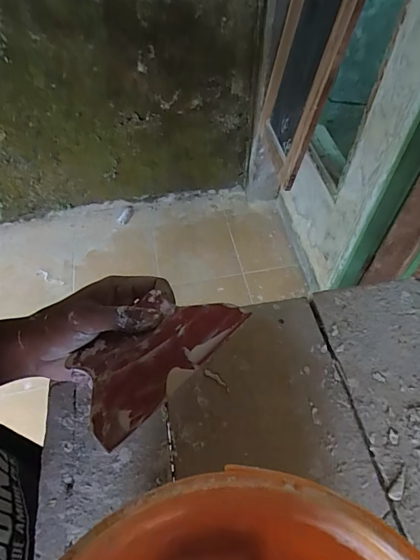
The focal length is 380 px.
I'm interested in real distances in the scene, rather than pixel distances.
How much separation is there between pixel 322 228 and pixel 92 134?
3.261 ft

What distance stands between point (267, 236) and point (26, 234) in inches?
45.14

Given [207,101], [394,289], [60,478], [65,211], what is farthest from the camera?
[65,211]

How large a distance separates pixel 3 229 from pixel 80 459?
1.772m

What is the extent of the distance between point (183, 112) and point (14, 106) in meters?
0.614

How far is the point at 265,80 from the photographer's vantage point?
4.824 ft

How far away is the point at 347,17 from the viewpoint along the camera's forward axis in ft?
3.557

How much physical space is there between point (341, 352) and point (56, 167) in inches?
62.00

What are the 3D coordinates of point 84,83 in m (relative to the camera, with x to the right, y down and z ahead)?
(-0.436, -0.684, 1.326)

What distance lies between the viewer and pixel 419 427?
0.304 metres

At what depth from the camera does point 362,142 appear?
1.187 metres

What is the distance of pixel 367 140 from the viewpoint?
1.156 m

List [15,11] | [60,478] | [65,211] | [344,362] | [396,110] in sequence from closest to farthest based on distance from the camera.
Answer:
[60,478]
[344,362]
[396,110]
[15,11]
[65,211]

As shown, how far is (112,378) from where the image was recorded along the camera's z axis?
257mm

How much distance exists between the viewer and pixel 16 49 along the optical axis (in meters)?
1.217

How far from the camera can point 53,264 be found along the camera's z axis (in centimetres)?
172.0

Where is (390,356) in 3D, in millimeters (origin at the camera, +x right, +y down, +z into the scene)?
(161, 68, 341)

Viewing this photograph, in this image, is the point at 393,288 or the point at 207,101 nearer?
the point at 393,288

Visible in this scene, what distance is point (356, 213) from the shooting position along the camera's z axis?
4.326ft

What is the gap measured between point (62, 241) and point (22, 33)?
2.705 ft

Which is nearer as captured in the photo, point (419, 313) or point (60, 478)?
point (60, 478)

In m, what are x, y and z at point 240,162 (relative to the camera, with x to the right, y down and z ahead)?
(0.144, -0.553, 1.805)
